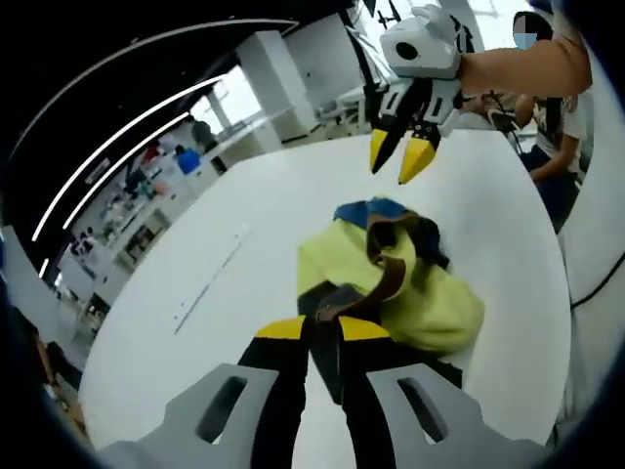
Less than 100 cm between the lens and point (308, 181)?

yes

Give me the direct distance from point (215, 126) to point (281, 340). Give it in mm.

6165 mm

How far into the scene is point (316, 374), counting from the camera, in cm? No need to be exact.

18 cm

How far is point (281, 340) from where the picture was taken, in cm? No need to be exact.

8 cm

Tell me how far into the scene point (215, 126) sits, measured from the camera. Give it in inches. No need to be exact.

184 in

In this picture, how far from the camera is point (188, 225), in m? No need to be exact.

0.66 m

